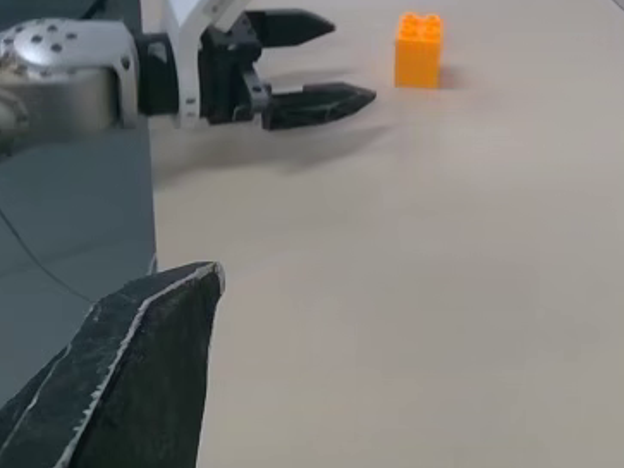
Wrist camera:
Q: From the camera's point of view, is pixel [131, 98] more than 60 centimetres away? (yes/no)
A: No.
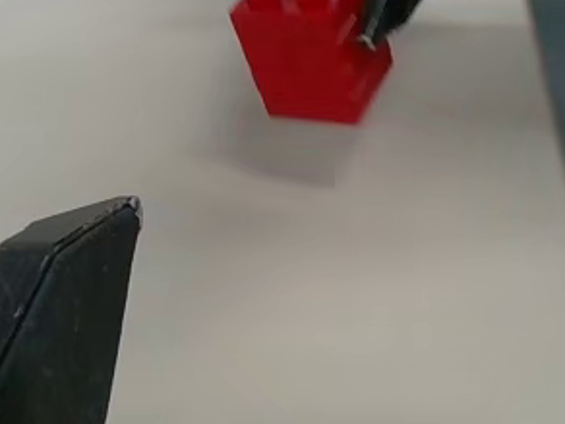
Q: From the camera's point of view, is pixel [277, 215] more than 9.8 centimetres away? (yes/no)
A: Yes.
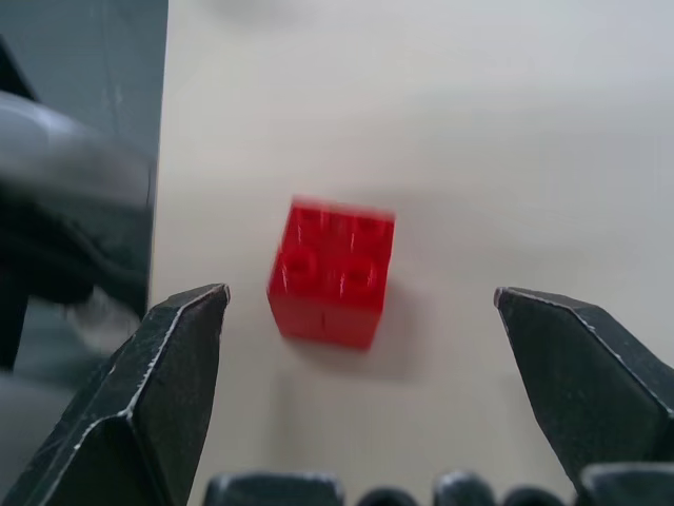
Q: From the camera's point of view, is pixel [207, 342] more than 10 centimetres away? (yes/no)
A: No.
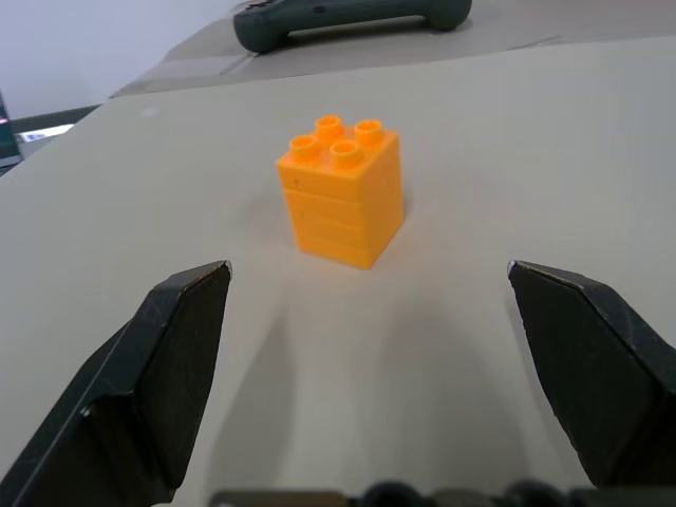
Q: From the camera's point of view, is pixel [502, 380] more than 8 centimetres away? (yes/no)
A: Yes.
